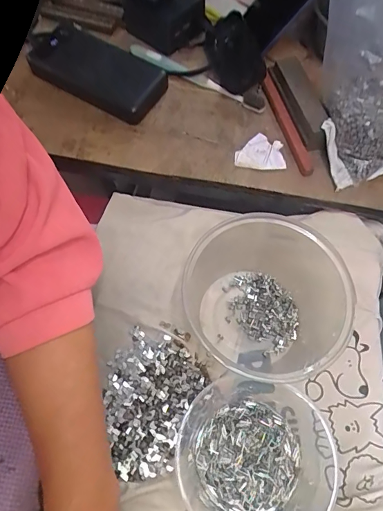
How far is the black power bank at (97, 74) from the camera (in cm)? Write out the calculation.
Edges: (33, 40), (157, 103)
True size ≈ 16.0 cm
Size in the image = √((157 - 33)² + (103 - 40)²) = 139 px
Focal length ≈ 400 px
Depth = focal length · true size / size in the image = 400 · 16.0 / 139 = 46.0 cm
